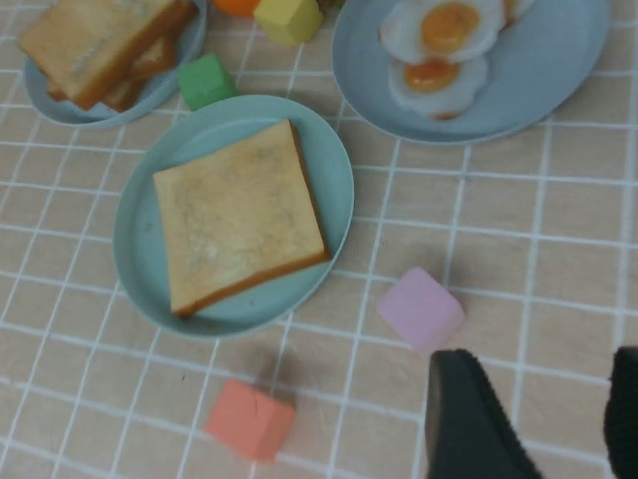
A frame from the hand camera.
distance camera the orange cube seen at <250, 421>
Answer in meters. 0.350 m
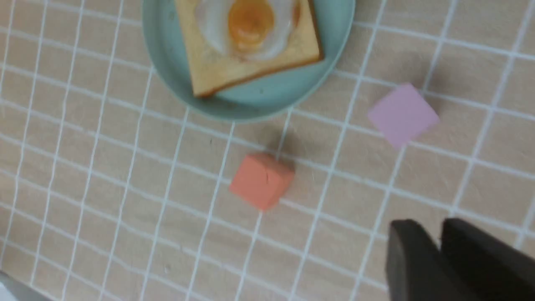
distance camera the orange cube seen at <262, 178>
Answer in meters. 0.300 m
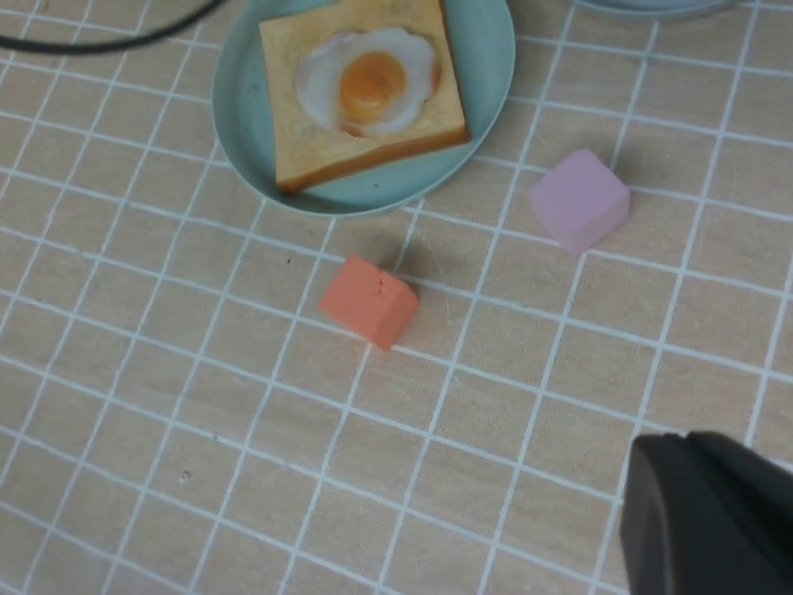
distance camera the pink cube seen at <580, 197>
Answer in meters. 0.372 m
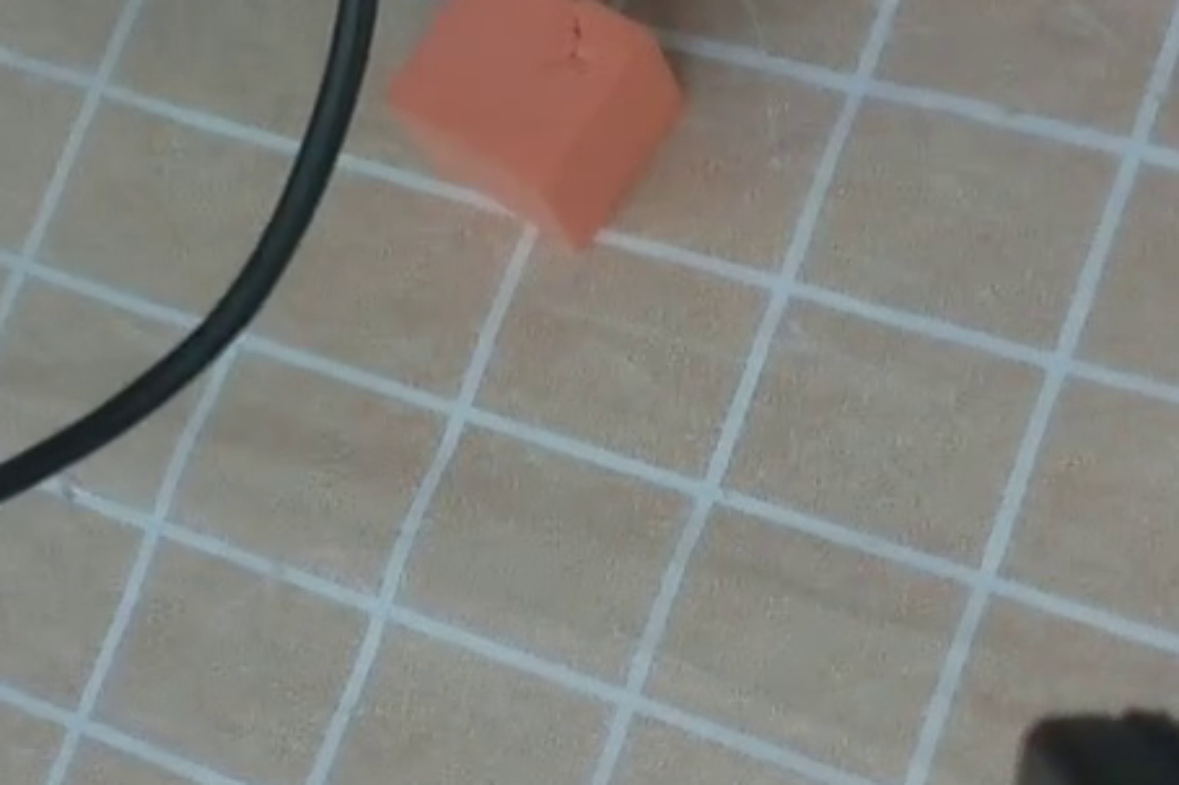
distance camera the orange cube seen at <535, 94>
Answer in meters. 0.410 m
